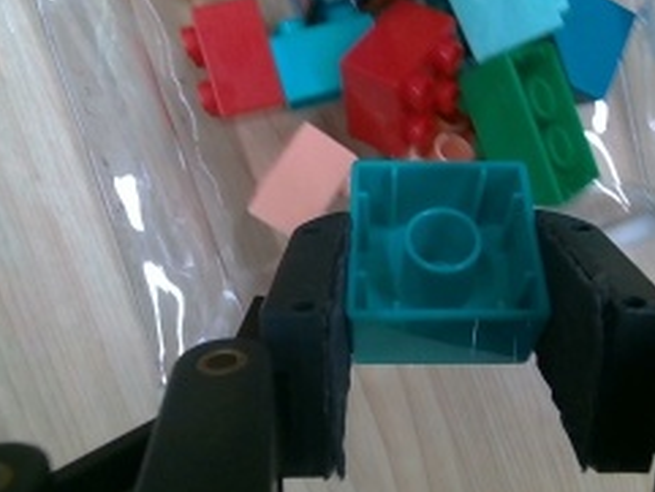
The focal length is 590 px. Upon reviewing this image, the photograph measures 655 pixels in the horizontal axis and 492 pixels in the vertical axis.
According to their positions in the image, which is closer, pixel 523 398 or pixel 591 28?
pixel 591 28

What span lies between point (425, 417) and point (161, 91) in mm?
150

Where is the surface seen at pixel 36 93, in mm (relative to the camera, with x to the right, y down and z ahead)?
(-90, -48, 193)

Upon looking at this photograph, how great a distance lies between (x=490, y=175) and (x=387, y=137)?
0.086m

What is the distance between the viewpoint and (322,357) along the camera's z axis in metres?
0.070

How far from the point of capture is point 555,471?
23.5 cm

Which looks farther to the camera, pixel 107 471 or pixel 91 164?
pixel 91 164

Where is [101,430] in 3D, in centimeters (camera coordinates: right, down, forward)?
(-7.5, 6.2, 21.2)

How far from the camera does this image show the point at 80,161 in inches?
7.79

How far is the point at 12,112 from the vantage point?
0.193 metres

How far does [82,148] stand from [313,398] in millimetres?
155

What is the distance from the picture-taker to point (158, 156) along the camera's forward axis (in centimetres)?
20.0

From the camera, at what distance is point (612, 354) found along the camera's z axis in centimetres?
6.7

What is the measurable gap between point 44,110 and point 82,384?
0.090 meters

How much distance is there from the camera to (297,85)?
0.170 meters

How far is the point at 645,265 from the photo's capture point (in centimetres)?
22.7

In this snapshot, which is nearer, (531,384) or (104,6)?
(104,6)

